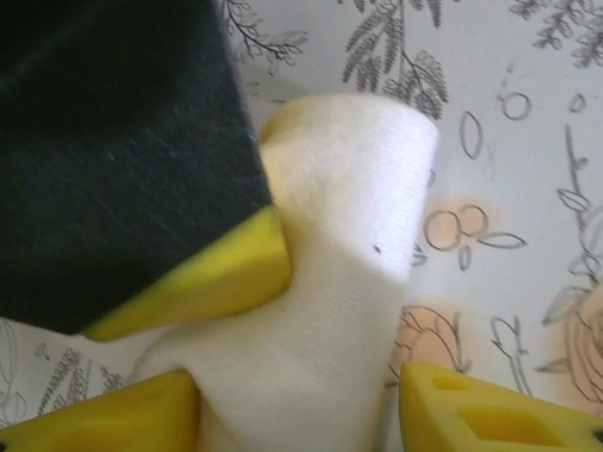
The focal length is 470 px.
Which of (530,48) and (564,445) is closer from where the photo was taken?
(564,445)

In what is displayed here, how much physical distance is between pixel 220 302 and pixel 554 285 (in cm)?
6.5

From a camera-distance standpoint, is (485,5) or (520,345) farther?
(485,5)

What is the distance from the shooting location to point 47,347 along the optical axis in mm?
140

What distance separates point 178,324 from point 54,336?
70mm

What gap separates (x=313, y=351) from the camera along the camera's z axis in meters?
0.08

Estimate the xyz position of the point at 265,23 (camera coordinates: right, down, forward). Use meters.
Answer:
(-0.011, -0.061, 0.139)

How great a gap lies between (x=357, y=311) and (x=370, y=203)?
2.1 centimetres

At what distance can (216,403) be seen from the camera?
86mm

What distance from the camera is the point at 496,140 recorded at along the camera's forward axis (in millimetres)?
104

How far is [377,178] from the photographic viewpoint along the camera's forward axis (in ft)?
0.30

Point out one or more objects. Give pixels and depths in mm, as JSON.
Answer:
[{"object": "cream-white sock", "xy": [320, 338], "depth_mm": 84}]

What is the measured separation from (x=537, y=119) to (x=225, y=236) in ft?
0.25

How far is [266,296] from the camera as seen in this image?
0.09m

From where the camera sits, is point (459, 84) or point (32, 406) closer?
point (459, 84)

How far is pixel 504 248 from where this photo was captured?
9.8 cm

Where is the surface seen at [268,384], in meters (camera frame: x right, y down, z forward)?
(-0.006, 0.029, 0.084)

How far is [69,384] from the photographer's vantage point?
0.437ft
